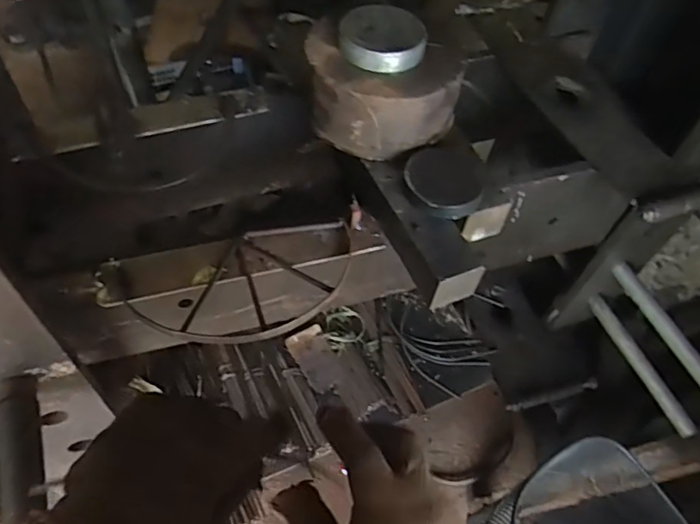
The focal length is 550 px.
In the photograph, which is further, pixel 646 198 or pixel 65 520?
pixel 646 198

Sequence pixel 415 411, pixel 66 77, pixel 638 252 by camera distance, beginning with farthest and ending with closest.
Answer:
pixel 66 77 → pixel 415 411 → pixel 638 252

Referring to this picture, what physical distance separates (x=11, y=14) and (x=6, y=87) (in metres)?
1.892

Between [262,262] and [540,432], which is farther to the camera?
[540,432]

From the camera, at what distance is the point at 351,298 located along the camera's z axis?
708 millimetres

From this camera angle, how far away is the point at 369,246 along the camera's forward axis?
559mm

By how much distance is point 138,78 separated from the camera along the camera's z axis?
1213mm

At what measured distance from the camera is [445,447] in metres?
1.387

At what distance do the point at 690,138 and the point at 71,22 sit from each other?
228.0 centimetres

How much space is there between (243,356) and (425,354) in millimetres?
366

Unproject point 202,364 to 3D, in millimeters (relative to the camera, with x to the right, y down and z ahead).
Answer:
(-279, 194, 1035)

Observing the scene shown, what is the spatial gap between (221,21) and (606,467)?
1.286 metres

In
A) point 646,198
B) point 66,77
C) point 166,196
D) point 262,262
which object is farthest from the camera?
point 66,77

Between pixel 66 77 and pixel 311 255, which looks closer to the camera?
pixel 311 255

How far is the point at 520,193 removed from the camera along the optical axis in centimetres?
65.1

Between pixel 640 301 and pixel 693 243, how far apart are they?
1.194 ft

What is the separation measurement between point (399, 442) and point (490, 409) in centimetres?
109.6

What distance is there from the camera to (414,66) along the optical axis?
1.764 feet

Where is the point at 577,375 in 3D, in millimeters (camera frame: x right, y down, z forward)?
(457, 229, 1099)

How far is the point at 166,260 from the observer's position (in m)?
0.532

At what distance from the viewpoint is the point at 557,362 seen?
3.636 ft

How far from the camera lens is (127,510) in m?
0.296

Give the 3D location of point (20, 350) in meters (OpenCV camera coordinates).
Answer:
(-0.279, 0.075, 0.463)
